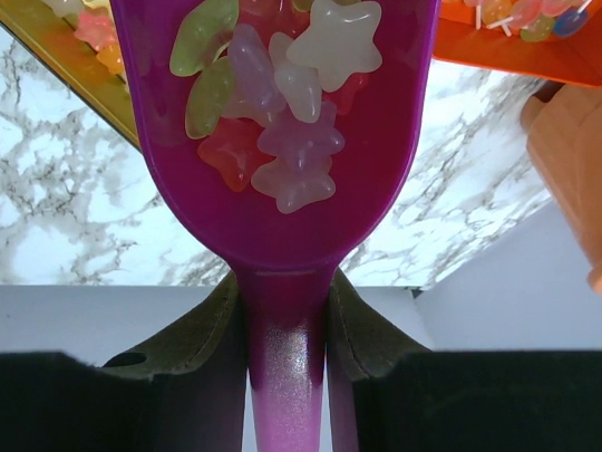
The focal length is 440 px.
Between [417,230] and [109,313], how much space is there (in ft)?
1.272

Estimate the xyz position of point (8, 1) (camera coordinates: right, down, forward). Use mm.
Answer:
(-128, -98, 188)

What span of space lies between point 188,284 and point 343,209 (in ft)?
1.519

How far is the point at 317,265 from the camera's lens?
0.334 ft

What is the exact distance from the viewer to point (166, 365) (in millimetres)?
69

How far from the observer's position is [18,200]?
34.6cm

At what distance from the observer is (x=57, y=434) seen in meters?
0.038

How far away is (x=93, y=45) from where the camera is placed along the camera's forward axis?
0.797ft

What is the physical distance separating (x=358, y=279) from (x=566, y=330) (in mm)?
283

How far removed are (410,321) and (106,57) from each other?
0.656 m

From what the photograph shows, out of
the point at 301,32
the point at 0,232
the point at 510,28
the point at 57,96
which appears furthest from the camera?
the point at 0,232

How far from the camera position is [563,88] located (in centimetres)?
35.2

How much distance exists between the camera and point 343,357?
0.073m

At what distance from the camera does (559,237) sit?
591 millimetres

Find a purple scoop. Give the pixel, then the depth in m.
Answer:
(365, 148), 0.095 m

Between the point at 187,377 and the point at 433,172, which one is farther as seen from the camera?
the point at 433,172

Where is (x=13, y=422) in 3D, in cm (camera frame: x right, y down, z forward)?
(-2.1, 1.4, 3.3)

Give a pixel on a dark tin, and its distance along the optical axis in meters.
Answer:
(52,11), 0.223 meters

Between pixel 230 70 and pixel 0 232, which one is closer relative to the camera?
pixel 230 70
